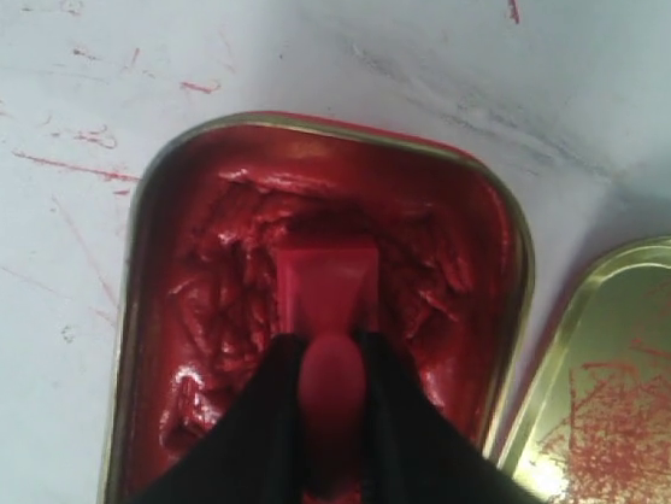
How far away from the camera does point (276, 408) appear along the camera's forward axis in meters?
0.09

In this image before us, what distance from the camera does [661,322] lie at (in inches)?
6.56

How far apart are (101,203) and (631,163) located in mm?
143

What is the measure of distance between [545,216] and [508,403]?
54 millimetres

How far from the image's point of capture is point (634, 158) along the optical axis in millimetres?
158

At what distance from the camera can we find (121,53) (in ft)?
0.51

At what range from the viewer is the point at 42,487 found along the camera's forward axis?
7.34 inches

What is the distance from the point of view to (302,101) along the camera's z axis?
0.509ft

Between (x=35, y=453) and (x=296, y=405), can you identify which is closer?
(x=296, y=405)

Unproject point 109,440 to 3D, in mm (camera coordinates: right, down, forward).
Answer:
(-67, 55, 178)

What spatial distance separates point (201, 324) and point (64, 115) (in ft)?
0.23

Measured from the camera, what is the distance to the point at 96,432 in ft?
0.59

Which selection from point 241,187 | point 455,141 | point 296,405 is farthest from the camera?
point 455,141

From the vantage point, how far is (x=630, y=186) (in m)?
0.16

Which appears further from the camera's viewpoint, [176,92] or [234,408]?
[176,92]

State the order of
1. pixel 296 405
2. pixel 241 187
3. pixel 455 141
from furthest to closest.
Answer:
1. pixel 455 141
2. pixel 241 187
3. pixel 296 405

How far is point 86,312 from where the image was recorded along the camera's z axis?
17.2 centimetres

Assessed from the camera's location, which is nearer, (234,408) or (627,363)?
(234,408)

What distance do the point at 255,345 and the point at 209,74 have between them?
7.2 cm

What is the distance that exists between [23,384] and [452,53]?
0.508 ft

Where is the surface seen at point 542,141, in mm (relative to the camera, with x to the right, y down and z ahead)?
(55, -29, 157)

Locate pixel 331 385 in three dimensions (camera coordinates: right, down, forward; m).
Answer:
(-0.001, 0.021, 0.095)

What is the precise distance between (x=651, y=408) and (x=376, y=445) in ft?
0.39
